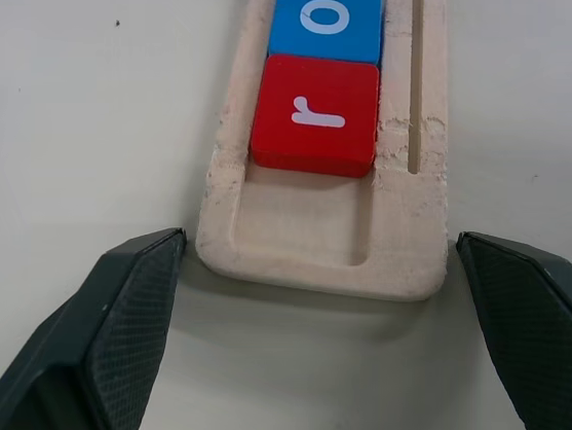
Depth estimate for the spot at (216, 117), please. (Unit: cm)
The camera is 11.8 cm from the spot at (216, 117).
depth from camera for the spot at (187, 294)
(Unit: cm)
It's roughly 10.0 cm from the lens.
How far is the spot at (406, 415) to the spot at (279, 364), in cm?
Around 3.0 cm, point to point.
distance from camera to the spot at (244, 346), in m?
Approximately 0.094 m.
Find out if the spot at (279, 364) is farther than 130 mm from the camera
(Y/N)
N
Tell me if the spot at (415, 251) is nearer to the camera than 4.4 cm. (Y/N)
N
